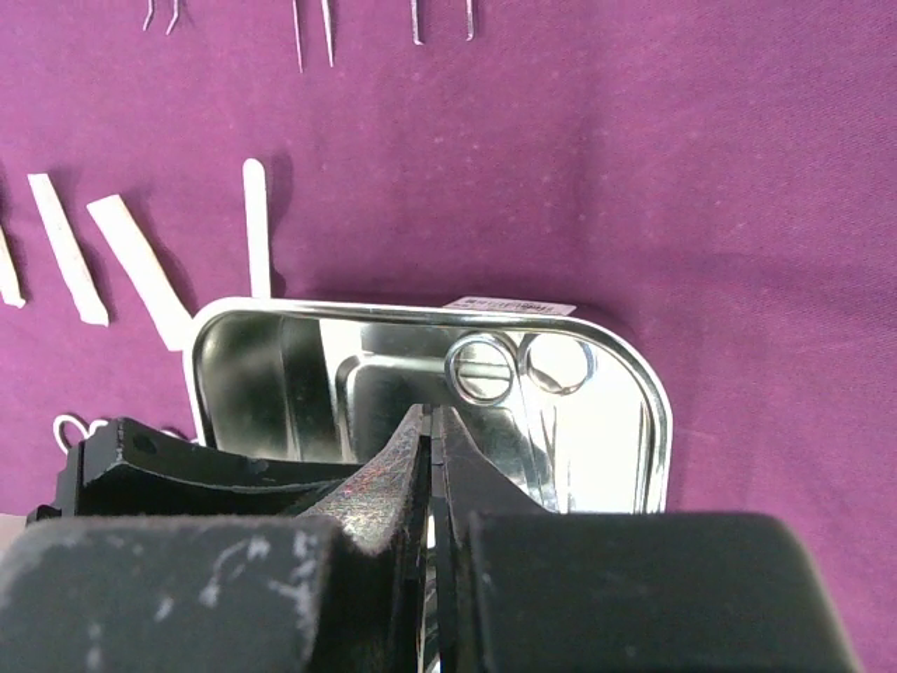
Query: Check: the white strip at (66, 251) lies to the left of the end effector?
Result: yes
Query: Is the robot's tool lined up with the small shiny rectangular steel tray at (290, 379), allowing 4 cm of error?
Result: no
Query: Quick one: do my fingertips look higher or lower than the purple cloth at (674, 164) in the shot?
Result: lower
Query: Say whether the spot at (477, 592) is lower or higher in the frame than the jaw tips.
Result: lower
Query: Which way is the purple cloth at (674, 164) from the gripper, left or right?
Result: right
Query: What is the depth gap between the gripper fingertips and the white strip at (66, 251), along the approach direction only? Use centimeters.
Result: 11.5 cm
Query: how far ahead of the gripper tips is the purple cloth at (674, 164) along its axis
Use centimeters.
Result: 6.0 cm
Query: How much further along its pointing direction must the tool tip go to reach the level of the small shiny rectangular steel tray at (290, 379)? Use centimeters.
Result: 5.7 cm
